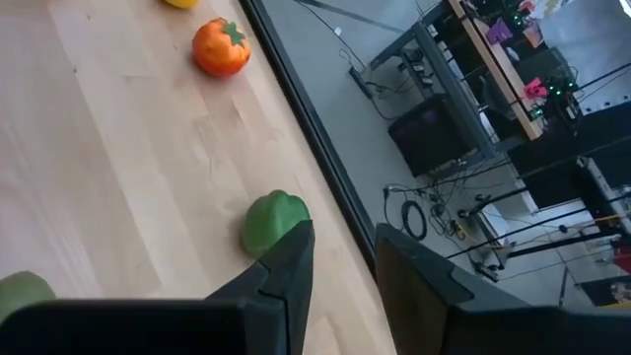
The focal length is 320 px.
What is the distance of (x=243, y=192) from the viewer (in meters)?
0.429

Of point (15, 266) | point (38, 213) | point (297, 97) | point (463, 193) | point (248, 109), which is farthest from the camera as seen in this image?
point (463, 193)

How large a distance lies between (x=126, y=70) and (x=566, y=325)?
18.44 inches

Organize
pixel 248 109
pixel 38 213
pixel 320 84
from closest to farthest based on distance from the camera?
pixel 38 213 → pixel 248 109 → pixel 320 84

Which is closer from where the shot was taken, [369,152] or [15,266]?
[15,266]

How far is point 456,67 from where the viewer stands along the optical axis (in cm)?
283.8

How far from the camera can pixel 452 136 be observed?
232.4cm

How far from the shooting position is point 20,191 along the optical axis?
0.278 meters

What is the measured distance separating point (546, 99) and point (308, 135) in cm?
264.1

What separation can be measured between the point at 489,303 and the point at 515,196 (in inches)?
135.52

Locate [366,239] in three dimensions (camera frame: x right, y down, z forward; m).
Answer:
(0.079, 0.100, 0.530)

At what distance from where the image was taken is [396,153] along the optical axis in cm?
253.1

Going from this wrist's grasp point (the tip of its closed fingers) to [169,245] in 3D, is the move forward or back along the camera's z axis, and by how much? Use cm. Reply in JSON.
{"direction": "forward", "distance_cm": 23.2}

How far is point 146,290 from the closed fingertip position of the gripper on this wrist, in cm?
28.5

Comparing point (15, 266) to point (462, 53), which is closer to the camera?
point (15, 266)

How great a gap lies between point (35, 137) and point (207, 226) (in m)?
0.185

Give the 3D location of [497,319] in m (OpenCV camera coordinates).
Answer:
(0.026, 0.020, 0.045)

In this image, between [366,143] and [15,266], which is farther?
[366,143]

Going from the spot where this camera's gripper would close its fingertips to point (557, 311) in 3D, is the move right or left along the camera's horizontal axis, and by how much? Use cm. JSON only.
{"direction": "right", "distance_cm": 1.7}

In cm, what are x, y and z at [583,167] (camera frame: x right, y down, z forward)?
(197.9, -8.9, 236.2)

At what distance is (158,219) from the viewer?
0.344 m

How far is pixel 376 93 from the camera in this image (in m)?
2.720

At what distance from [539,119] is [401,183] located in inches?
44.94

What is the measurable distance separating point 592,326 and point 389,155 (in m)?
2.475

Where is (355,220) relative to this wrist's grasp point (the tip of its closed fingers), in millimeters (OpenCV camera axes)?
(51, 50, 422)

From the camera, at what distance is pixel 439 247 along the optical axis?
2.372m

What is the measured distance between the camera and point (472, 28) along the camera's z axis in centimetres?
230.8
